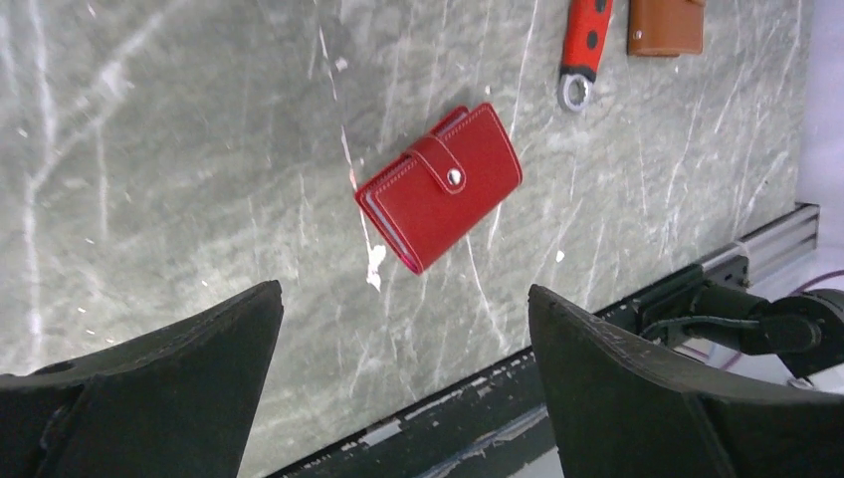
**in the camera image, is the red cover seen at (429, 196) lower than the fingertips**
No.

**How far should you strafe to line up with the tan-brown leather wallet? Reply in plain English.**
Looks like 211 millimeters to the right.

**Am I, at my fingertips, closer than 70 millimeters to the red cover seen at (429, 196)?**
no

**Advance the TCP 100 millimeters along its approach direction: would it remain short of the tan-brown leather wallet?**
yes

